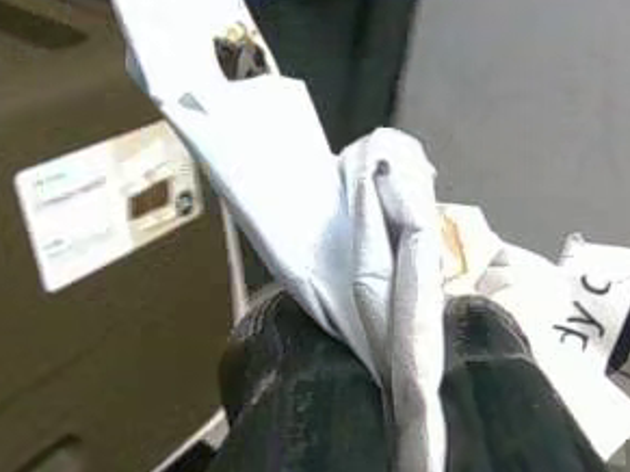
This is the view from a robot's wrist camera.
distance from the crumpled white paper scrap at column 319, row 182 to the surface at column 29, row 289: 28.0 centimetres
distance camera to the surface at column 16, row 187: 33.5 centimetres
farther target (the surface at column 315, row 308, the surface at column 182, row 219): The surface at column 182, row 219
